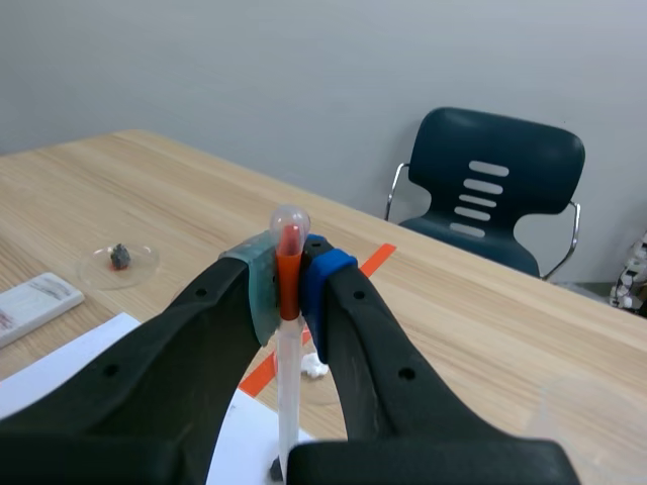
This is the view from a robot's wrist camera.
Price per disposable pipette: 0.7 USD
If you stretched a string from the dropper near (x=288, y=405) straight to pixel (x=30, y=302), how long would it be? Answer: 40.1 cm
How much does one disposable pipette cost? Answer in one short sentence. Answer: One disposable pipette costs 0.7 USD.
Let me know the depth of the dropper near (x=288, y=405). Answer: 12.9 cm
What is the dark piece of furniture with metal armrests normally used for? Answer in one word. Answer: Sitting
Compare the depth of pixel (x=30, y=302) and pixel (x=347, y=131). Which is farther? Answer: pixel (x=347, y=131)
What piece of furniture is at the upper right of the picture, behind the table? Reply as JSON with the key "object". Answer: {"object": "chair"}
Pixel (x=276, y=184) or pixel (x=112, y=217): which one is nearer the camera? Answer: pixel (x=112, y=217)
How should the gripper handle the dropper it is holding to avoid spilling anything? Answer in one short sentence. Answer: Keep it upright and avoid squeezing the soft bulb until it is time to dispense.
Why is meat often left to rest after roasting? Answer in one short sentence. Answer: Resting helps the meat keep its juices when it is cut.
